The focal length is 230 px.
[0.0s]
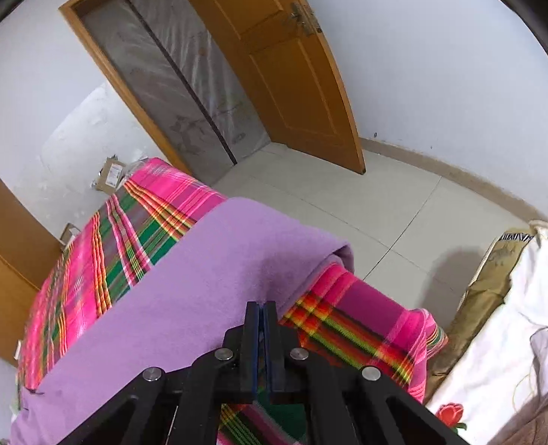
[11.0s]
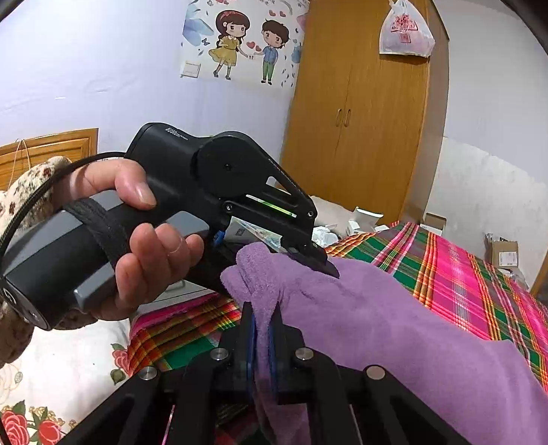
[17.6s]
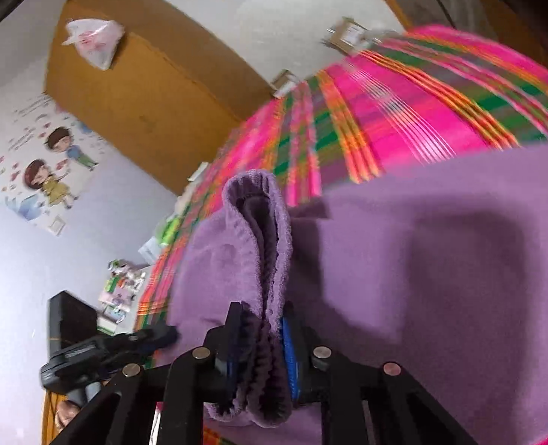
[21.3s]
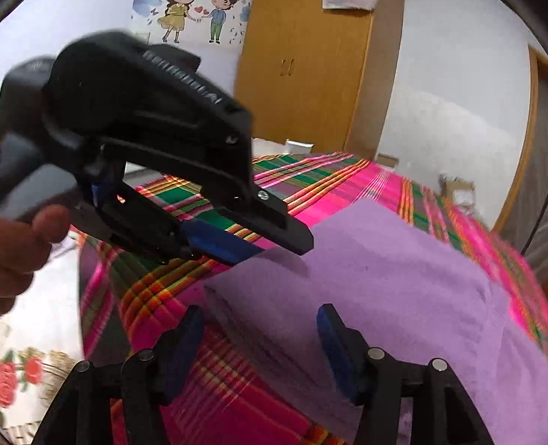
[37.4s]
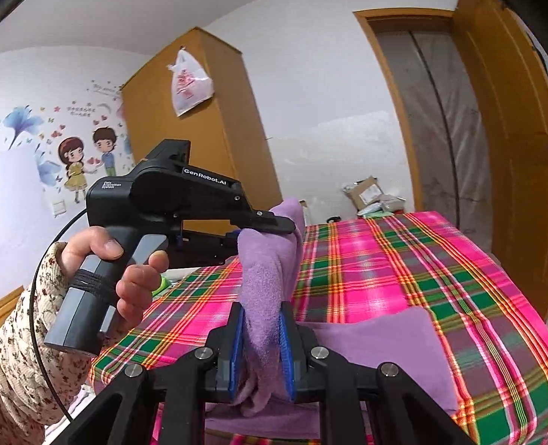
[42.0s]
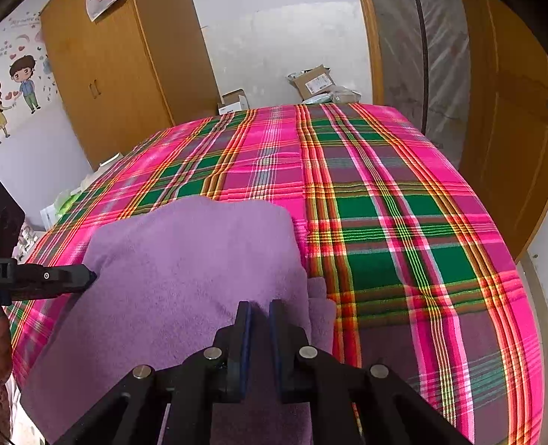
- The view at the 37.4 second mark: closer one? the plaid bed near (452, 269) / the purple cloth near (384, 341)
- the purple cloth
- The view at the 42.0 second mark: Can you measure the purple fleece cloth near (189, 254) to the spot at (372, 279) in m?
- around 0.133 metres
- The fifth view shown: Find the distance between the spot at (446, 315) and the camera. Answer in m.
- around 0.238 metres
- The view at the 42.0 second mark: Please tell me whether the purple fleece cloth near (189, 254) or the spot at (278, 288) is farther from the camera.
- the purple fleece cloth near (189, 254)
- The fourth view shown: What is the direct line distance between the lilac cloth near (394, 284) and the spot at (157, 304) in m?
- around 0.163 metres
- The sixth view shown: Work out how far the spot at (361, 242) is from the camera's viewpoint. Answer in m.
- around 0.182 metres
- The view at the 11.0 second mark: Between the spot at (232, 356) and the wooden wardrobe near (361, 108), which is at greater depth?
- the wooden wardrobe near (361, 108)
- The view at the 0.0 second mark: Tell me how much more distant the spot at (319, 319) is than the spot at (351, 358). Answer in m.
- around 0.021 metres
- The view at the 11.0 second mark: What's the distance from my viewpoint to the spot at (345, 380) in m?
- around 0.062 metres
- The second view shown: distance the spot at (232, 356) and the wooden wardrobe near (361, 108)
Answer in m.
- around 1.176 metres
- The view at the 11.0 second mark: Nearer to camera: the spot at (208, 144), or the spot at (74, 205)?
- the spot at (74, 205)
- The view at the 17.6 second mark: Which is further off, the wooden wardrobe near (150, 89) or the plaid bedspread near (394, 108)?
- the wooden wardrobe
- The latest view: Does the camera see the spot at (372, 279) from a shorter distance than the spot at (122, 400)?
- no
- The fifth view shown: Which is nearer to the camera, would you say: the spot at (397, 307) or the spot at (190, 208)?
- the spot at (190, 208)
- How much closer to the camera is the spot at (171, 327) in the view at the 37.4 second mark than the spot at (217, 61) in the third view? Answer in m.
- 0.621 metres
